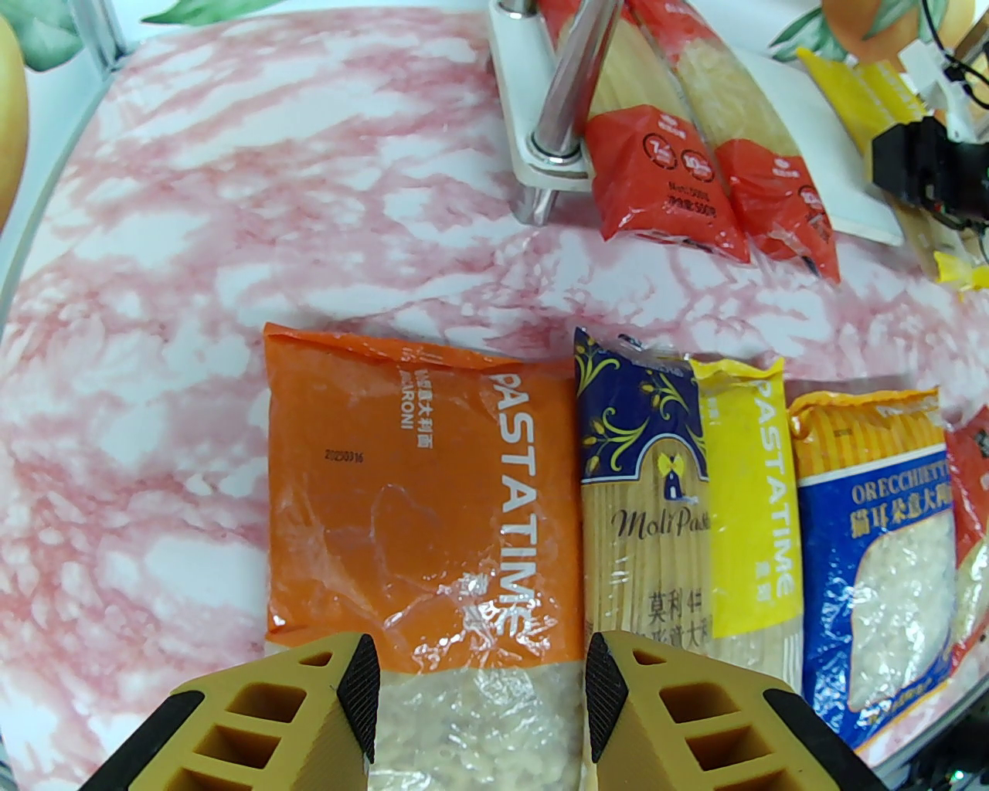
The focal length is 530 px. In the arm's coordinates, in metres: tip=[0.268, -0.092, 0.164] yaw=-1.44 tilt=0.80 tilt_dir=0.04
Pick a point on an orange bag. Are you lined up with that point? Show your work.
Orange bag: pixel (423, 465)
Spot straight below the gripper: (428, 603)
Error right in the image ≈ -0.002 m
Error up in the image ≈ 0.057 m
Image right, in the arm's axes = (cos(yaw), sin(yaw)) = (cos(-1.44), sin(-1.44)) = (0.130, -0.991)
Image up, in the arm's axes = (-sin(yaw), cos(yaw)) = (0.991, 0.130)
Move = error right × image right + error up × image up = -0.002 × (0.130, -0.991) + 0.057 × (0.991, 0.130) = (0.056, 0.009) m
Target = tip + move = (0.268, -0.092) + (0.056, 0.009) = (0.324, -0.083) m
Length of the move = √(0.056² + 0.009²) = 0.057 m
Lined up (within 0.02 m)? 0.057 ≥ 0.02, so no
